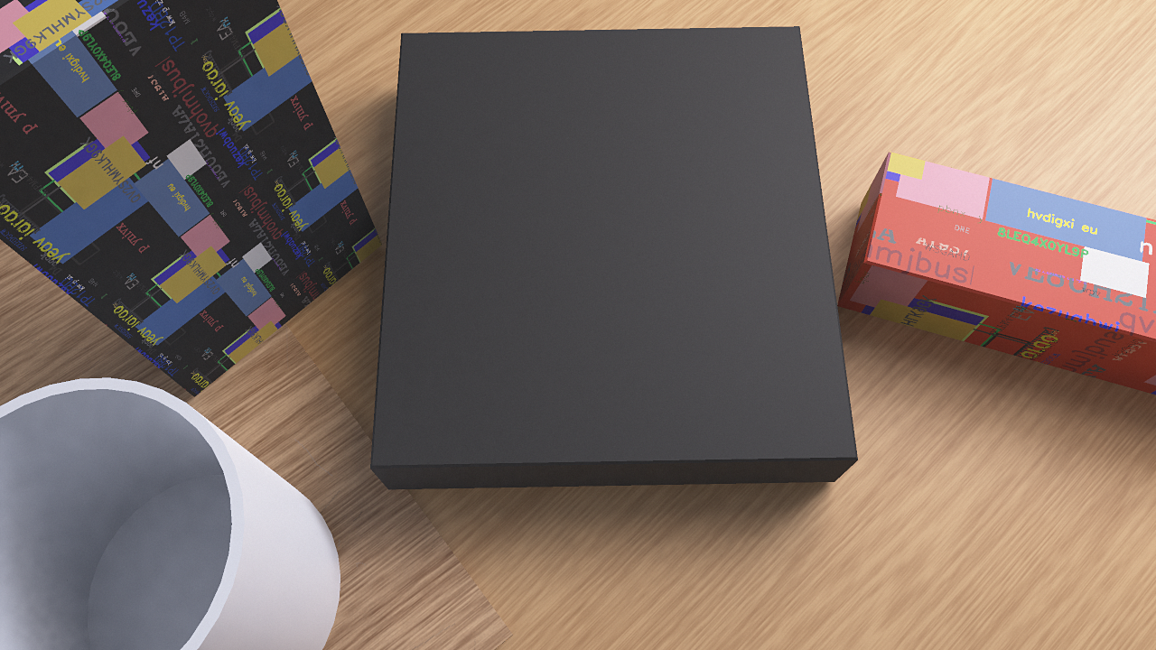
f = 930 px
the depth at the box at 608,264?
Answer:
0.320 metres
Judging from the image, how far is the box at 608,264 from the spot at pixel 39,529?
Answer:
0.192 metres
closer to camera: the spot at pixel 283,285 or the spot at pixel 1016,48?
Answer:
the spot at pixel 283,285
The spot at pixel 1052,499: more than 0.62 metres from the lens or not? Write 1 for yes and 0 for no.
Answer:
0
